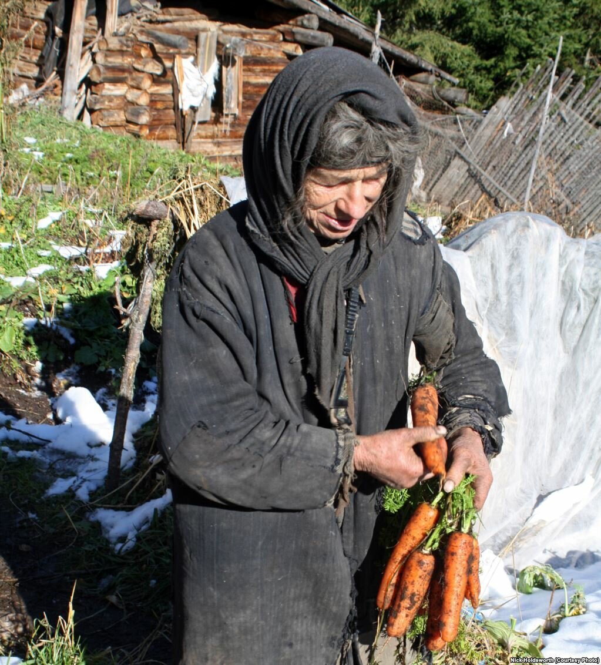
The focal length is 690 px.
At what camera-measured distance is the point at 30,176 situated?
7195 millimetres

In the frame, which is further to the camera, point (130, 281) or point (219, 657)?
point (130, 281)

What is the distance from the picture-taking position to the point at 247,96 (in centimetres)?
1129

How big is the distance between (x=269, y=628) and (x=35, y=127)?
8.98 metres

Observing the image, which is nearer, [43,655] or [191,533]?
[191,533]

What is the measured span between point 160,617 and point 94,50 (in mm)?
9012

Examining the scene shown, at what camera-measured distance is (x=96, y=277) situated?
5.46 m

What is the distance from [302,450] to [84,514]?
8.69 feet

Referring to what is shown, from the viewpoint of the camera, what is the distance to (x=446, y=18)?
63.0 feet

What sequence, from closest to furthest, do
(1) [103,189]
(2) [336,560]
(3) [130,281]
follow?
1. (2) [336,560]
2. (3) [130,281]
3. (1) [103,189]

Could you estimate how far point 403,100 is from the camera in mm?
1505

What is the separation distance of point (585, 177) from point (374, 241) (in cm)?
861

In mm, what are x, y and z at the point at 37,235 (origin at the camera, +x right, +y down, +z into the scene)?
(-2293, -847, 5996)

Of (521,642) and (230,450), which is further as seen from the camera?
(521,642)

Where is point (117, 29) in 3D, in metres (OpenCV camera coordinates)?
(-2.66, -4.41, 10.01)

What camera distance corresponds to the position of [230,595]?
1610 mm

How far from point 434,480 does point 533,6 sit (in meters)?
18.9

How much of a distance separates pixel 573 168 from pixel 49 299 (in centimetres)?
713

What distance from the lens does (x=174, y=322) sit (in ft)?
4.95

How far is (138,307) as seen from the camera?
3680 millimetres

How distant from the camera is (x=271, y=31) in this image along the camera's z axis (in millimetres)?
11305

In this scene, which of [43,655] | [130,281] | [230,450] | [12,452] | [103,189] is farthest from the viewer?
[103,189]

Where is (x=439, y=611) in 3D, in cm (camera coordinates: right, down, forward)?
(38, 76, 187)
